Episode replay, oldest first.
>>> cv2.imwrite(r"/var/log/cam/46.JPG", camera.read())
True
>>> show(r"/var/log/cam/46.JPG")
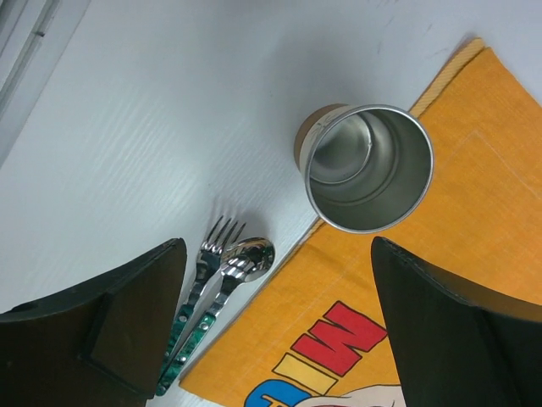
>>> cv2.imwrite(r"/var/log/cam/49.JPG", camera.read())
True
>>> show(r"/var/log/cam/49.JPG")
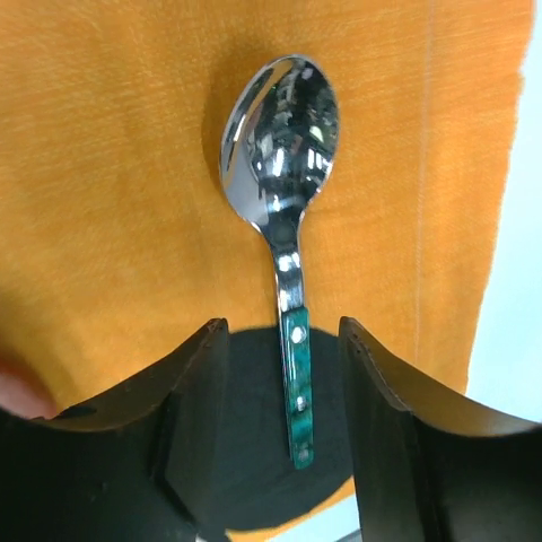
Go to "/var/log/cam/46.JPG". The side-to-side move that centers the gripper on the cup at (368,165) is 71 mm to the right.
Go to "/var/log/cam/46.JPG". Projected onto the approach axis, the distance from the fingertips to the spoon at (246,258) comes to 59 mm.
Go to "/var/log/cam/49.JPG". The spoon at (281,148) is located 59 mm from the end effector's fingertips.
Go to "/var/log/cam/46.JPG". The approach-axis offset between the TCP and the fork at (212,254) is 70 mm.
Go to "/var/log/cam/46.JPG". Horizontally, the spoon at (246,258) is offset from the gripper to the left.
